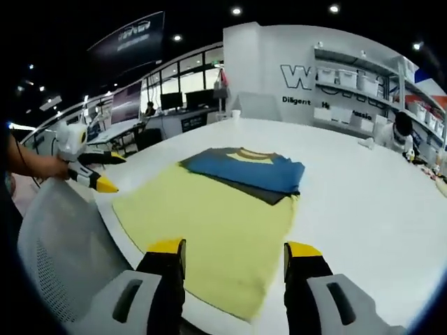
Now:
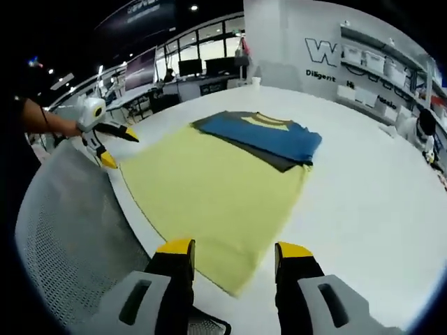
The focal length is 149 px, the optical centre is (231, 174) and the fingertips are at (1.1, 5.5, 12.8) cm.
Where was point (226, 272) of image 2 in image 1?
[237, 302]
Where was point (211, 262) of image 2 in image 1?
[222, 295]
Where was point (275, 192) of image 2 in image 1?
[269, 225]
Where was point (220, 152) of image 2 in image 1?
[210, 191]
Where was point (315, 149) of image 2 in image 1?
[300, 178]
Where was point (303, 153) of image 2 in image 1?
[290, 185]
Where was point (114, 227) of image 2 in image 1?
[106, 266]
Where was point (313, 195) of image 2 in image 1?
[305, 222]
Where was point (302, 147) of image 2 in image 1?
[288, 179]
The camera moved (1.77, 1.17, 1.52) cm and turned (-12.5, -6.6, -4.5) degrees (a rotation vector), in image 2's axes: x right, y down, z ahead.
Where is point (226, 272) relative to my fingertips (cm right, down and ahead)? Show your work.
Same point in image 1: (237, 302)
Lens distortion: noticeable, but triangulation still works here
With the camera's turn undone = (237, 302) rotated by (12.5, 6.6, 4.5) degrees = (245, 255)
Parallax in x = 245 − 226 = 19 px
Pixels from centre = 245 − 231 = 14 px
Depth = (focal length × move right − pixels from centre × move ahead) ÷ parallax = (149 × 1.77 − 14 × 1.52) ÷ 19 = (263.73 − 21.28) ÷ 19 = 242.45 ÷ 19 = 12.8 cm
Right of the camera ≈ -0.6 cm
Down from the camera ≈ 10.0 cm
Offset = (right, down, depth) − fingertips = (-0.6, 10.0, 12.8) − (1.1, 5.5, 12.8) = (-1.7, 4.5, 0.0) cm
Is that point where the fingertips would close? no
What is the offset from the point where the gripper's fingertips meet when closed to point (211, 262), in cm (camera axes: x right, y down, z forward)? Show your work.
Same point in image 1: (222, 295)
Lens distortion: too large to triangulate
Estimated depth ≈ 14.6 cm
Right of the camera ≈ -2.2 cm
Down from the camera ≈ 9.9 cm
Offset = (right, down, depth) − fingertips = (-2.2, 9.9, 14.6) − (1.1, 5.5, 12.8) = (-3.3, 4.4, 1.8) cm
Is that point where the fingertips would close? no
